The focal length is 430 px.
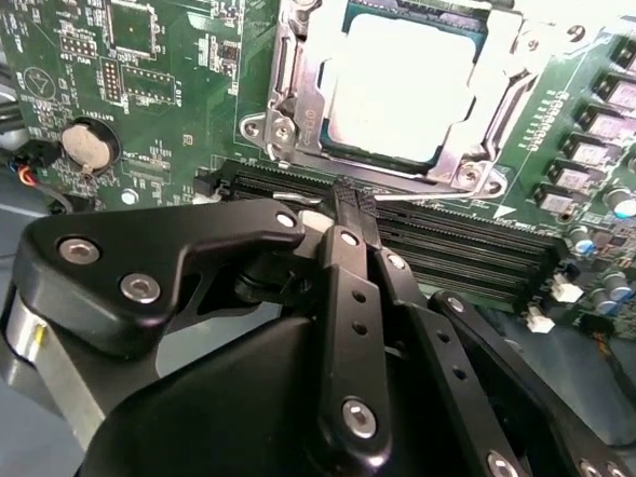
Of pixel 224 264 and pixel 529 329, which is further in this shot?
pixel 529 329

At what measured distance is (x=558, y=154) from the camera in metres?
0.152

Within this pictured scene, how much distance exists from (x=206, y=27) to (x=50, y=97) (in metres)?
0.074

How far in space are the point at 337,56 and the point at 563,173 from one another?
8.8 cm

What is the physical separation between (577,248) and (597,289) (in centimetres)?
3.5

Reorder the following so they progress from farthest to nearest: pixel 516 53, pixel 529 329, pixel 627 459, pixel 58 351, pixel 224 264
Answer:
1. pixel 529 329
2. pixel 627 459
3. pixel 516 53
4. pixel 224 264
5. pixel 58 351

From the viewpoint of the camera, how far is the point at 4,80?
178mm

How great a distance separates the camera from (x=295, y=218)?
4.54 inches

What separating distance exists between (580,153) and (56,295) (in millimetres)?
155

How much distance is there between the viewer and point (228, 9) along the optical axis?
13.7 centimetres

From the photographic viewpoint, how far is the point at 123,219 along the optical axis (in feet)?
0.273

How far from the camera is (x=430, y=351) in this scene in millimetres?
86

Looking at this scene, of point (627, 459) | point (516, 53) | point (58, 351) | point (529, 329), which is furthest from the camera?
point (529, 329)

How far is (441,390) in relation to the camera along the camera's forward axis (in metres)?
0.077

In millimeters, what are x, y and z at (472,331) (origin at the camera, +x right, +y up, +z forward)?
(40, -24, 110)

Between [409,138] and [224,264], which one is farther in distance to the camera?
[409,138]

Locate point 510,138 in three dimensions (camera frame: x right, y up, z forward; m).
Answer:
(0.068, 0.035, 0.151)

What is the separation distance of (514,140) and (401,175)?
41mm

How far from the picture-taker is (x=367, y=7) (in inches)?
4.94

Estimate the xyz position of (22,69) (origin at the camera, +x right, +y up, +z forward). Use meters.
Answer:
(-0.113, 0.064, 0.160)

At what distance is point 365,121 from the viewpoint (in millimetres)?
146

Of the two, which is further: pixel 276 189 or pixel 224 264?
pixel 276 189

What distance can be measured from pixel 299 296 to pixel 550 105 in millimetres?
105
